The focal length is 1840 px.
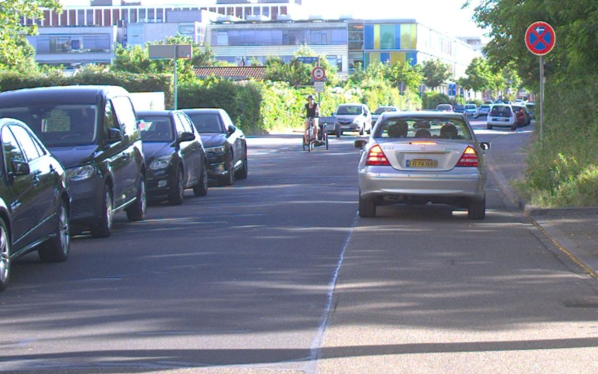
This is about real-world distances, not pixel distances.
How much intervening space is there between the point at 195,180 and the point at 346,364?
17.6 m

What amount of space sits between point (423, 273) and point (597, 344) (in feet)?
15.7

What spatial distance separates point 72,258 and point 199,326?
5837mm

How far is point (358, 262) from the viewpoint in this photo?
1805 cm

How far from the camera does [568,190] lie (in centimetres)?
2667

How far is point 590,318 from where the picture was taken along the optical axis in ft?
44.2

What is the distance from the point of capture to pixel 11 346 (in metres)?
12.0

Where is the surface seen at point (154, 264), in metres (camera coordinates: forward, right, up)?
(18.06, -1.40, -0.74)

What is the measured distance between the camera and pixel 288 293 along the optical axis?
15106 mm

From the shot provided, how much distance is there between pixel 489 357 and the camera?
449 inches

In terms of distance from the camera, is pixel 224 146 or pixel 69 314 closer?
pixel 69 314

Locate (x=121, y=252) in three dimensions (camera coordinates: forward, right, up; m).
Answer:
(19.64, -1.88, -0.68)

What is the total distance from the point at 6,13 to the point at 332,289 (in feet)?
193

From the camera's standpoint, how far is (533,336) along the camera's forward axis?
492 inches

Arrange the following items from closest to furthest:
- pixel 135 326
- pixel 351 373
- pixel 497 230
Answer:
pixel 351 373 < pixel 135 326 < pixel 497 230

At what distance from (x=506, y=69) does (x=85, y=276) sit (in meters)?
39.6

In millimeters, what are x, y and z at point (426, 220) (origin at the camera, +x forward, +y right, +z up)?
(24020, 1660, -438)

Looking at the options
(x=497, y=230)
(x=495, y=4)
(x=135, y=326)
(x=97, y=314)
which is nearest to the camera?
(x=135, y=326)

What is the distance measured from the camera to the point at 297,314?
13.7 meters

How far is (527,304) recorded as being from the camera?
47.2 feet

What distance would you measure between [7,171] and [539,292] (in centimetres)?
527
